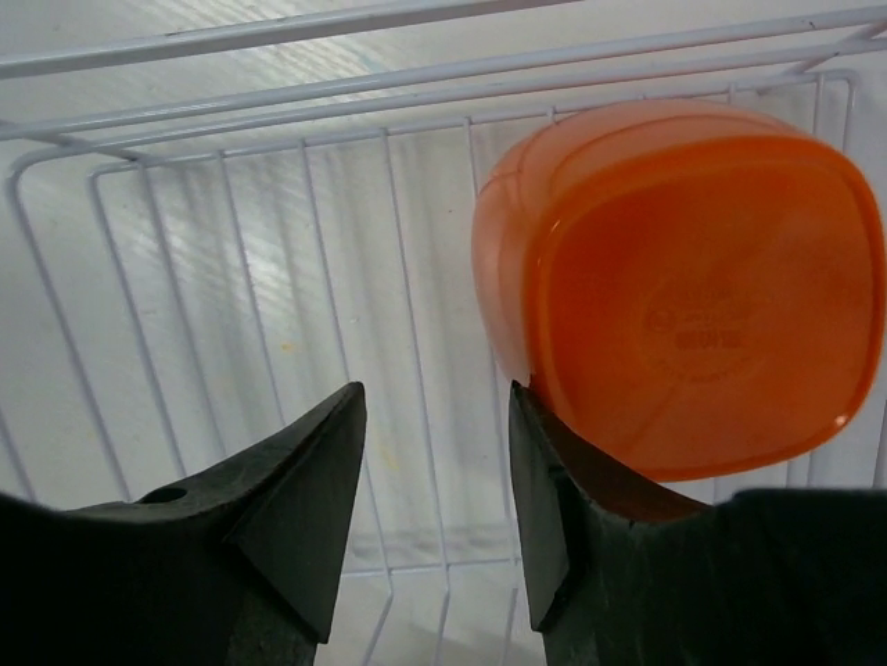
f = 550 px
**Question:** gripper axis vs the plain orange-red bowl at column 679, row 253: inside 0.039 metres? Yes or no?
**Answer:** No

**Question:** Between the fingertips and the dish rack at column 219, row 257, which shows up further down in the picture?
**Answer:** The fingertips

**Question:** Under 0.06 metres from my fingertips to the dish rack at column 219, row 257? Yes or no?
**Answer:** No

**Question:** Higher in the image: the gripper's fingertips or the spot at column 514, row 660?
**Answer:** The gripper's fingertips

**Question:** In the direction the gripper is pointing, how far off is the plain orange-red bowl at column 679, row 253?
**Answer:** 0.008 metres

